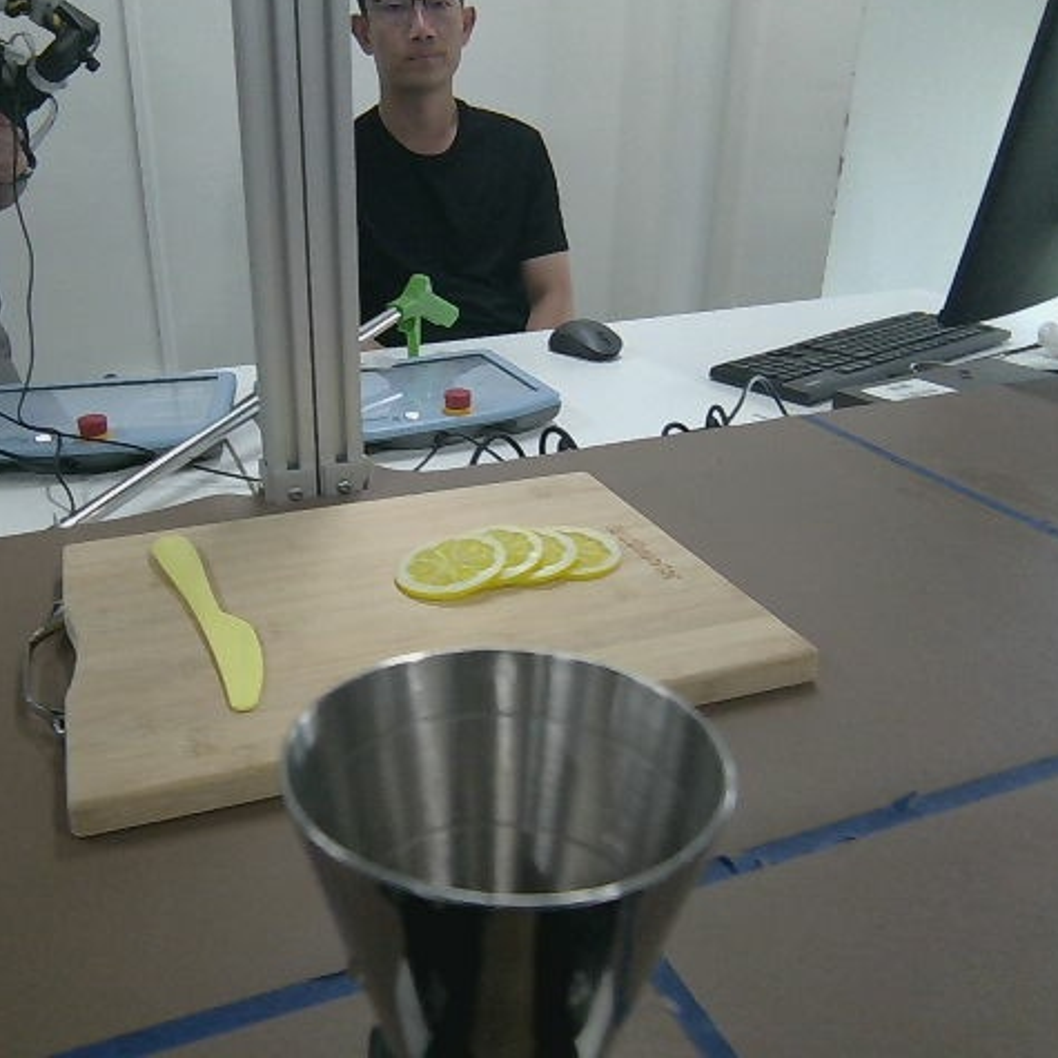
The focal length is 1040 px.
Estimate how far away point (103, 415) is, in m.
1.011
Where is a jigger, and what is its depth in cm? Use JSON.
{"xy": [511, 814], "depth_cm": 14.5}
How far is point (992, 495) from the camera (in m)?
0.673
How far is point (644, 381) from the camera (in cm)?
124.6
